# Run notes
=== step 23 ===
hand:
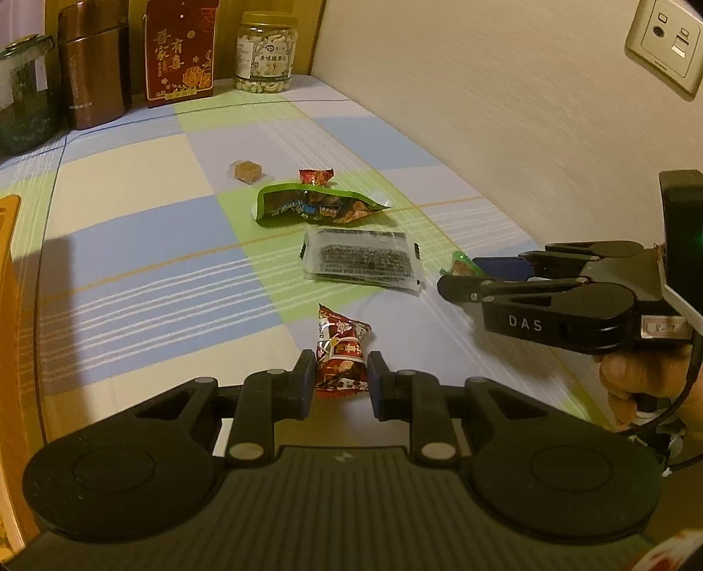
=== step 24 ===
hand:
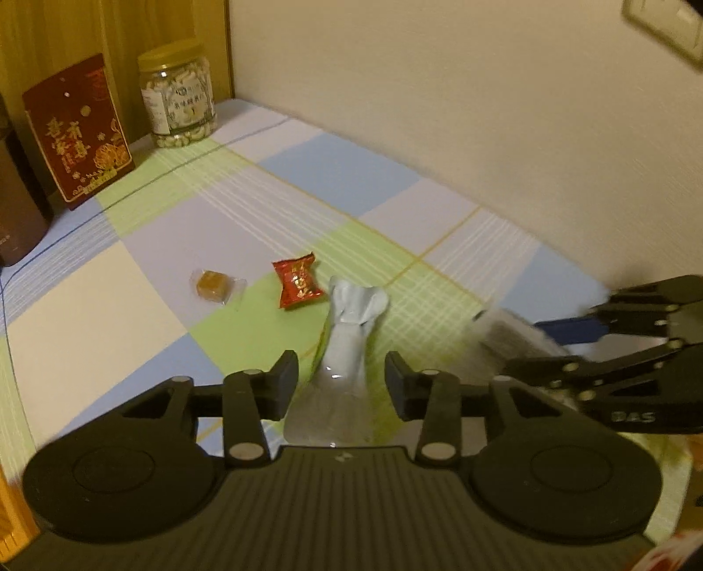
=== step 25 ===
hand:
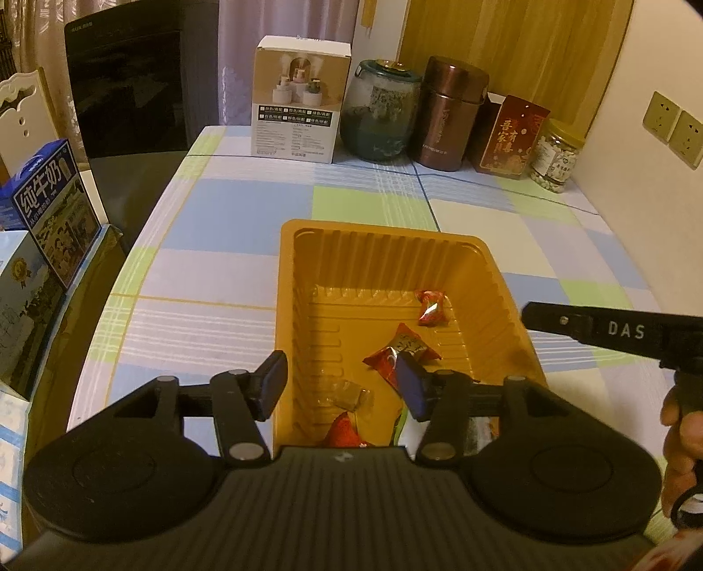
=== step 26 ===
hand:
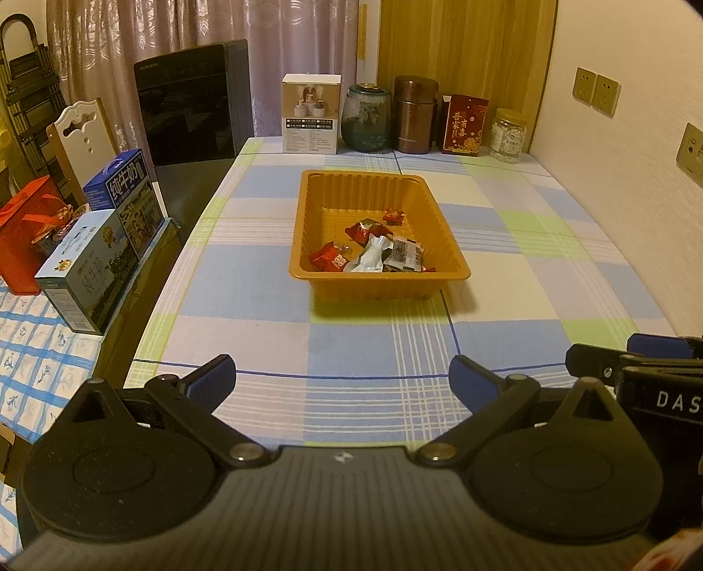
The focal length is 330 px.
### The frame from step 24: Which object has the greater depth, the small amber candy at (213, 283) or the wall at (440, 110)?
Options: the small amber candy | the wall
the wall

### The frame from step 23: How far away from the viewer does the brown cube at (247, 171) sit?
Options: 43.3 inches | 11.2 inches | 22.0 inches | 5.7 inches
11.2 inches

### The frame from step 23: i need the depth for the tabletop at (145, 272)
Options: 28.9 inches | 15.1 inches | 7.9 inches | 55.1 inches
7.9 inches

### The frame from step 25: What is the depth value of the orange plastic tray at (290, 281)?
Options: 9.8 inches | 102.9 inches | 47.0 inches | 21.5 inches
9.8 inches

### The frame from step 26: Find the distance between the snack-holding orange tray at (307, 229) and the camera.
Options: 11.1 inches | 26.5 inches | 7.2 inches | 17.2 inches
17.2 inches

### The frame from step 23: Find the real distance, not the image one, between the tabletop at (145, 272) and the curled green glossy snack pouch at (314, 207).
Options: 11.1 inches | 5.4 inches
5.4 inches

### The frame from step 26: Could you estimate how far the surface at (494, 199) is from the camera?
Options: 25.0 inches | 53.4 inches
25.0 inches

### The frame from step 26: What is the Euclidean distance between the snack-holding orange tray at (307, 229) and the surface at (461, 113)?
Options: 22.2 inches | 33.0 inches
22.2 inches

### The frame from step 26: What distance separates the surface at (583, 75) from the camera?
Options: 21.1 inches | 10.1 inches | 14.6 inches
21.1 inches

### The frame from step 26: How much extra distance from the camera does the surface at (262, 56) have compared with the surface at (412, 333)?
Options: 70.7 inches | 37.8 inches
37.8 inches

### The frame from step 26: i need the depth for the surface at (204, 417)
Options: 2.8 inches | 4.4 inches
2.8 inches

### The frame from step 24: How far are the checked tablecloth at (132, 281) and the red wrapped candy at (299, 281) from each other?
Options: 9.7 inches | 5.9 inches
5.9 inches

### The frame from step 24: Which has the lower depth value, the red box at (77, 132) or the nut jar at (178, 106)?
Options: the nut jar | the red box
the red box

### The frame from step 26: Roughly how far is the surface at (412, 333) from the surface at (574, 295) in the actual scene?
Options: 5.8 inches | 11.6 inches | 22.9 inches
11.6 inches

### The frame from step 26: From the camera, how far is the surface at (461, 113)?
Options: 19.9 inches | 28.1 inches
28.1 inches

